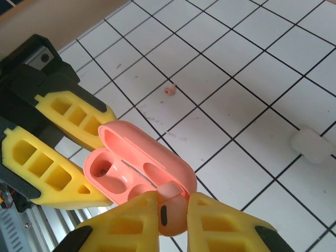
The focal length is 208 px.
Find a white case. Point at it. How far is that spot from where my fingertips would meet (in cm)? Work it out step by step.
Where the fingertips would meet: pixel (172, 204), depth ≈ 9.3 cm
White case: pixel (312, 146), depth ≈ 34.8 cm
Ahead = object depth - fingertip depth = 34.8 - 9.3 = 25.5 cm
Right of the fingertips ≈ 24.4 cm
Down from the fingertips ≈ -0.4 cm
Distance = √(ahead² + right² + down²) = √(25.5² + 24.4² + (-0.4)²) = 35.3 cm
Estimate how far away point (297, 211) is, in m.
0.331
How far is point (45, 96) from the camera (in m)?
0.118
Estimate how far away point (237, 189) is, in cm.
36.0
